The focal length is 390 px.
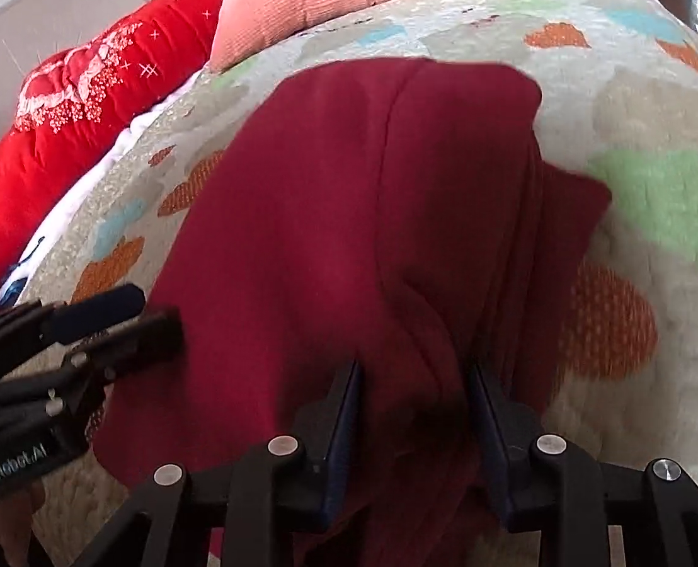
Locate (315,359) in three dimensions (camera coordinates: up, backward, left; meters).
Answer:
(-0.024, -0.123, 0.011)

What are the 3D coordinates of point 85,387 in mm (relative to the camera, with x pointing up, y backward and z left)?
(-36, -109, 93)

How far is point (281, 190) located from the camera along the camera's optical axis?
6.61 inches

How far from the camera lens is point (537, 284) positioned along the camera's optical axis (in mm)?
139

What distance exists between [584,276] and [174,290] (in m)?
0.187

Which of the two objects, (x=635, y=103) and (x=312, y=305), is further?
(x=635, y=103)

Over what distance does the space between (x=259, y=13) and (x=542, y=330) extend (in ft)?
1.931

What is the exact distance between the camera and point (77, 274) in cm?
34.4

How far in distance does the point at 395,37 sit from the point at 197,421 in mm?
413

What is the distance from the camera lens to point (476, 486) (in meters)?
0.107

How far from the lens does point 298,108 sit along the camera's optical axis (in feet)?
0.643

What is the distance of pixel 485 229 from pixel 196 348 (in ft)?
0.398

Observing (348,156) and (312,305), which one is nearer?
(312,305)

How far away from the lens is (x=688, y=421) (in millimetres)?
93

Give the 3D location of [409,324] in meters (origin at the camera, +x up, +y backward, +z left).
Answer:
(-0.012, -0.114, -0.018)

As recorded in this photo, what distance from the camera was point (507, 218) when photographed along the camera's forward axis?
0.434ft

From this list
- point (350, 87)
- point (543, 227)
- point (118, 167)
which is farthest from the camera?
point (118, 167)

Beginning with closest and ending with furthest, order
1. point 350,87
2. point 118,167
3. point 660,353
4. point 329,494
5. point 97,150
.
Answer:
point 329,494
point 660,353
point 350,87
point 118,167
point 97,150

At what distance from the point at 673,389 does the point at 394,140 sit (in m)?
0.147

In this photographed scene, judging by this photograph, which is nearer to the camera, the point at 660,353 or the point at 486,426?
the point at 486,426

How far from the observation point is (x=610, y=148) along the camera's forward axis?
0.175 m

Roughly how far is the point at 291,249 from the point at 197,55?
0.715 meters

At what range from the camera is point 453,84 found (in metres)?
0.153
